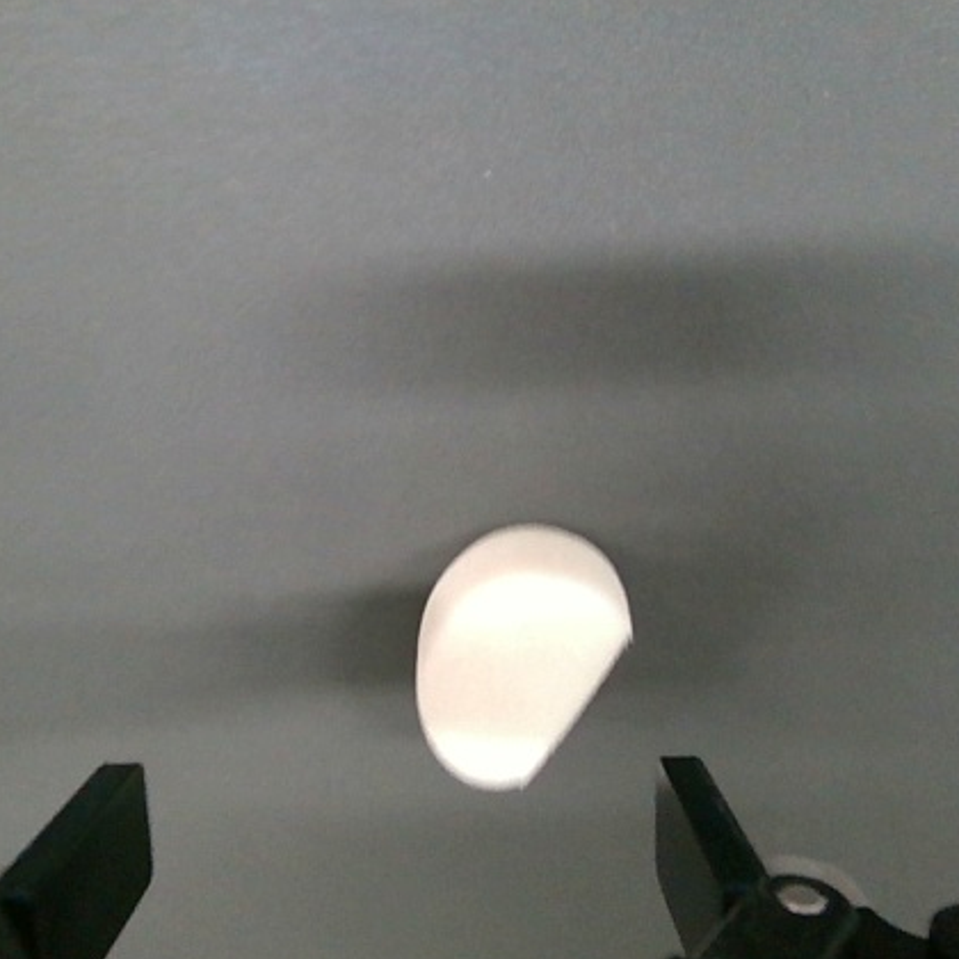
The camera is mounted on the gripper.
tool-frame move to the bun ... right by 2.4 cm, up by 1.7 cm and forward by 5.0 cm
